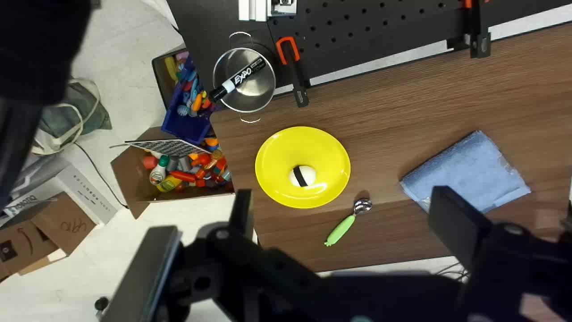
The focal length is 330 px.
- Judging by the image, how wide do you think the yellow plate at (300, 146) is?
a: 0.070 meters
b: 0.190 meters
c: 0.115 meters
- b
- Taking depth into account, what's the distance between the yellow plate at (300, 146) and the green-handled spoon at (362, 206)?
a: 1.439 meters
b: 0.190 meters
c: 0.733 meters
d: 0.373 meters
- b
